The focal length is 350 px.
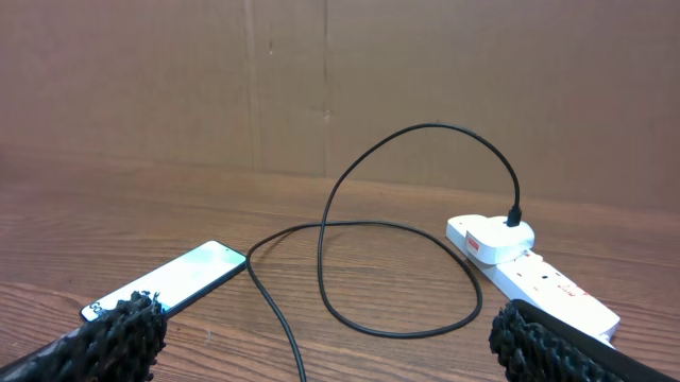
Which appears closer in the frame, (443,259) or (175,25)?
(443,259)

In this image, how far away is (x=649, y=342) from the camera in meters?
0.312

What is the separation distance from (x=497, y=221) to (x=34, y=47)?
3.017 ft

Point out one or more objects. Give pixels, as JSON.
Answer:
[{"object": "cable", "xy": [282, 320]}]

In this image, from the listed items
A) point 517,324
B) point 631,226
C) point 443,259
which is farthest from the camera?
point 631,226

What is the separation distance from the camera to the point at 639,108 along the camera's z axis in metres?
0.505

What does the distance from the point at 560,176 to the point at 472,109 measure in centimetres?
18.5

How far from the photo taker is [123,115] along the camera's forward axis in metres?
0.713

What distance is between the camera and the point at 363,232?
1.574ft

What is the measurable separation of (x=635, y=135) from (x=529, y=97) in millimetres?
167

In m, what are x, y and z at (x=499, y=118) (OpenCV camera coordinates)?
(0.263, -0.115, 0.554)

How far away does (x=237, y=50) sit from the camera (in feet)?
1.997

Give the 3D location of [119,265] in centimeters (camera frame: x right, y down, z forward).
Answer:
(-26.1, 9.2, 41.2)

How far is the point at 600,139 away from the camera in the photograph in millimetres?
532

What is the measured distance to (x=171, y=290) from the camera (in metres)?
0.362

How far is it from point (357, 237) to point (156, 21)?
21.10 inches

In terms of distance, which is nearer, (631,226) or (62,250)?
(62,250)

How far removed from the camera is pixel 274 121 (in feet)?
2.111
